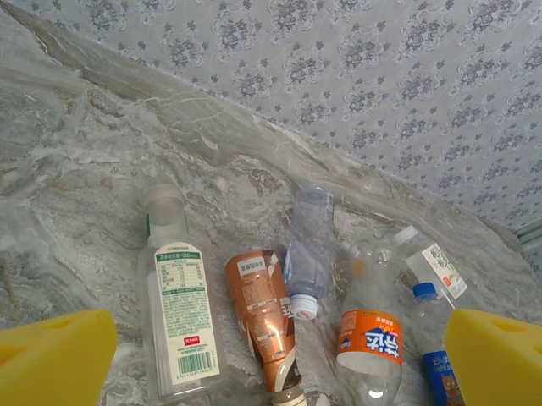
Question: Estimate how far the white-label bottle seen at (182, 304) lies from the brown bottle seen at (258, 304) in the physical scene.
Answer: The estimated distance from the white-label bottle seen at (182, 304) to the brown bottle seen at (258, 304) is 78 mm.

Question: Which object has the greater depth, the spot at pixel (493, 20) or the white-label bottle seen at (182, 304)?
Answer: Looking at the spot at pixel (493, 20) and the white-label bottle seen at (182, 304), the one further back is the spot at pixel (493, 20).

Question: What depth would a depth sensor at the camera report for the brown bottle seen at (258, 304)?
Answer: As far as I can tell, the brown bottle seen at (258, 304) is 323 mm from the camera.

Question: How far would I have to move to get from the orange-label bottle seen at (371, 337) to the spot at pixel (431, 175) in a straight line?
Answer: The segment joining the orange-label bottle seen at (371, 337) and the spot at pixel (431, 175) has a length of 451 mm.

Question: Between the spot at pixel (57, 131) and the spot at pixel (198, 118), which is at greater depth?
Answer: Looking at the spot at pixel (57, 131) and the spot at pixel (198, 118), the one further back is the spot at pixel (198, 118).

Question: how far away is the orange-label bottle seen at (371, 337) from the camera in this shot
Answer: The orange-label bottle seen at (371, 337) appears at a camera distance of 354 mm.

